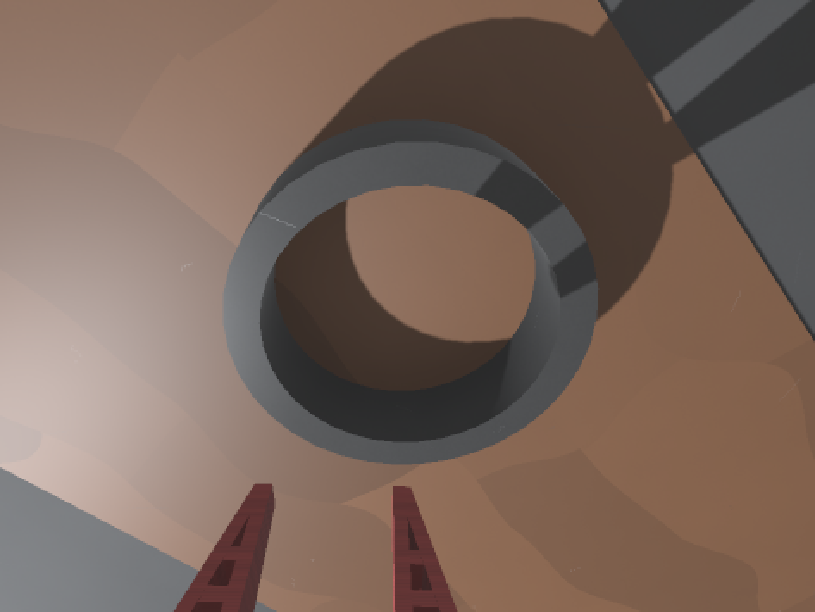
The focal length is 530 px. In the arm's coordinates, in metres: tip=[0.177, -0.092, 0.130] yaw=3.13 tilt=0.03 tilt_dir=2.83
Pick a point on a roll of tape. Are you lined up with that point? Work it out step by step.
Roll of tape: at (447, 405)
Going straight down, the gripper lands at: (344, 345)
Gap right in the picture ≈ 0.032 m
Gap up in the picture ≈ -0.016 m
Picture right, in the arm's axes = (cos(yaw), sin(yaw)) = (cos(3.13), sin(3.13)) = (-1.000, 0.012)
Picture up, in the arm's axes = (-sin(yaw), cos(yaw)) = (-0.012, -1.000)
Move = gap right × picture right + gap up × picture up = 0.032 × (-1.000, 0.012) + (-0.016) × (-0.012, -1.000) = (-0.032, 0.016) m
Goal = tip + move = (0.177, -0.092) + (-0.032, 0.016) = (0.145, -0.076) m
Length of the move = √((-0.032)² + 0.016²) = 0.036 m
Lined up (within 0.02 m)? 0.036 ≥ 0.02, so no
